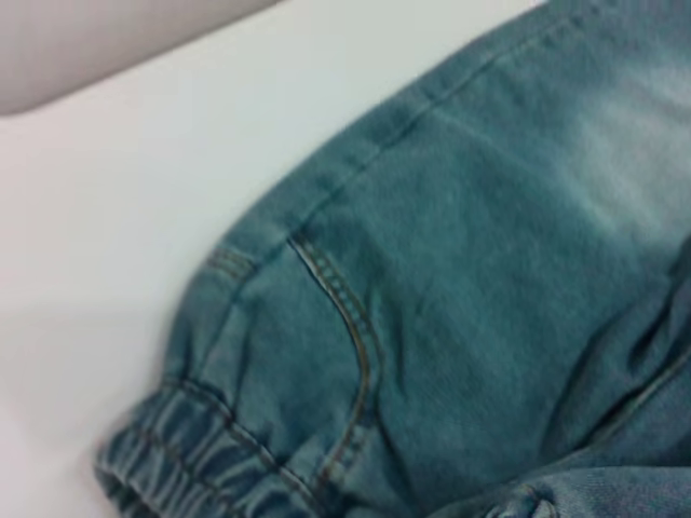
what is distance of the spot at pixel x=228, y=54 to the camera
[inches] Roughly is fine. About 13 in from the camera.
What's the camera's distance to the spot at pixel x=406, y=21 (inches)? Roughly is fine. It's roughly 15 in from the lens.
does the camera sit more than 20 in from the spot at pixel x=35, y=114 nope
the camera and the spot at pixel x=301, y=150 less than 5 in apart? nope
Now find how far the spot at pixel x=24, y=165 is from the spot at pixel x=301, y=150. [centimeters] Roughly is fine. Looks like 12 cm.
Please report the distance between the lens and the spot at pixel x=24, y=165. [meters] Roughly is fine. It's about 0.29 m away.
